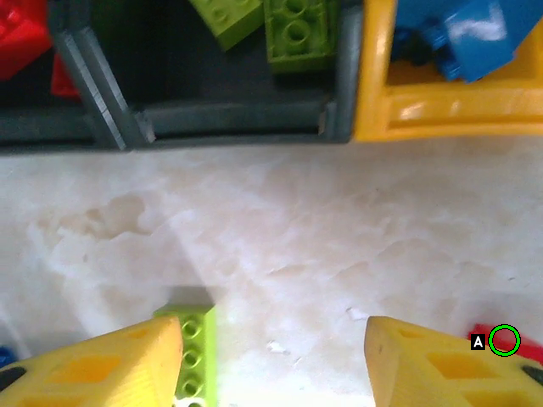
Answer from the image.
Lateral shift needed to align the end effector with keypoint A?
right: 4.6 in
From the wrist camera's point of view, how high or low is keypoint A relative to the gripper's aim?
down: 2.3 in
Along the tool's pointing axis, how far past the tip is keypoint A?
2.0 in
